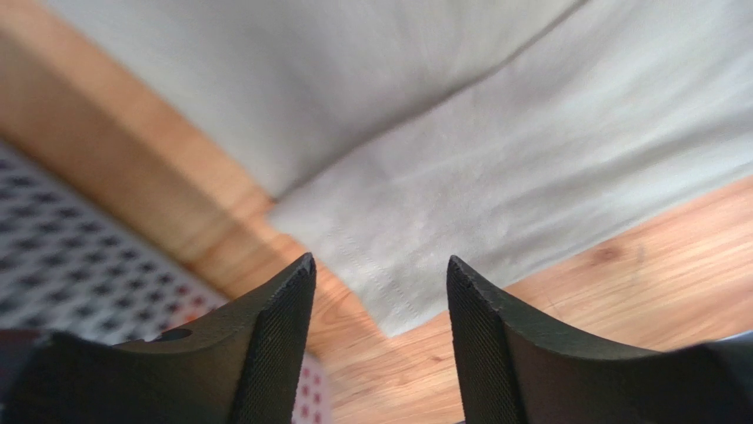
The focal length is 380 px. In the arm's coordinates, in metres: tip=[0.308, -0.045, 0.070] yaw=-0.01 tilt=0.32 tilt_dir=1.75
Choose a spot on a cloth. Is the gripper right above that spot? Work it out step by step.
Cloth: pixel (602, 130)
Going straight down, the gripper lands at: (387, 199)
Error right in the image ≈ 0.094 m
Error up in the image ≈ 0.040 m
Image right, in the arm's axes = (cos(yaw), sin(yaw)) = (cos(-0.01), sin(-0.01)) = (1.000, -0.010)
Image up, in the arm's axes = (-sin(yaw), cos(yaw)) = (0.010, 1.000)
Move = error right × image right + error up × image up = 0.094 × (1.000, -0.010) + 0.040 × (0.010, 1.000) = (0.094, 0.039) m
New position = tip + move = (0.308, -0.045) + (0.094, 0.039) = (0.402, -0.006) m
Distance to move = √(0.094² + 0.039²) = 0.102 m
Lined up (within 0.02 m)? 0.102 ≥ 0.02, so no
